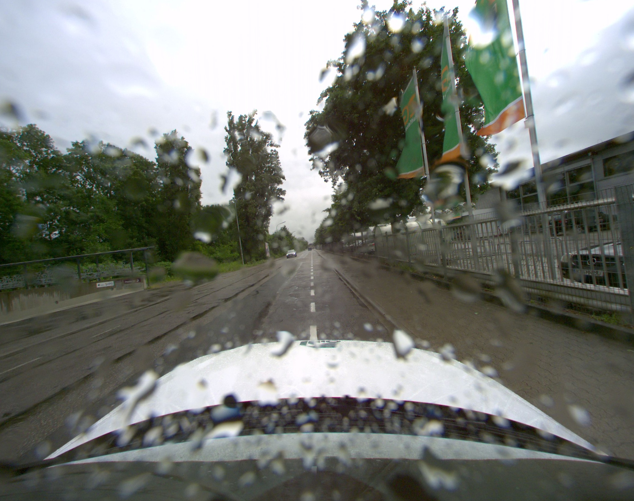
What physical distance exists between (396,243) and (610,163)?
23.4 meters

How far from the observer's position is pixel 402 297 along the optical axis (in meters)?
6.37

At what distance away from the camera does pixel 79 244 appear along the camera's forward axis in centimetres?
3467

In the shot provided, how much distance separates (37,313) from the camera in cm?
1749

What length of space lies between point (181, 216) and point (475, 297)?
4913 cm

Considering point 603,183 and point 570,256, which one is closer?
point 570,256

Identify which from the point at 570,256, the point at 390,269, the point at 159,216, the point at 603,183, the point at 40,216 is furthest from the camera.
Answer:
the point at 159,216

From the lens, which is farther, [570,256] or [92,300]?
[92,300]

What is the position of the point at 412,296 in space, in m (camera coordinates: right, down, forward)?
(2.39, 1.14, 6.27)

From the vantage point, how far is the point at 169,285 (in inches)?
761

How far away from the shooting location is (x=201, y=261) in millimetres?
61667

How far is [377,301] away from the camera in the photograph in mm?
6426

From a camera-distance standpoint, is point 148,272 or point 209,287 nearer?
point 209,287

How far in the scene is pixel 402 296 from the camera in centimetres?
647

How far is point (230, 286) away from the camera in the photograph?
12348 mm

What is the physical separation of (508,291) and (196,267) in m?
61.1

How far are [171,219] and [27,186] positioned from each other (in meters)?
17.2

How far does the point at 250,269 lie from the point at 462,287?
80.4 ft

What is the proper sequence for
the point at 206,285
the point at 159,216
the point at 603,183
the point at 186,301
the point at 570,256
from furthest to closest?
1. the point at 159,216
2. the point at 603,183
3. the point at 206,285
4. the point at 186,301
5. the point at 570,256

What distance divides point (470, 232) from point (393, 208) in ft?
20.5

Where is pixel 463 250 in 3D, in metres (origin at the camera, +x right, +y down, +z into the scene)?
(3.63, 0.00, 6.20)

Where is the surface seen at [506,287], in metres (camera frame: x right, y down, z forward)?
(3.76, 0.73, 4.96)

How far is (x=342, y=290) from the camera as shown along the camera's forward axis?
862 cm
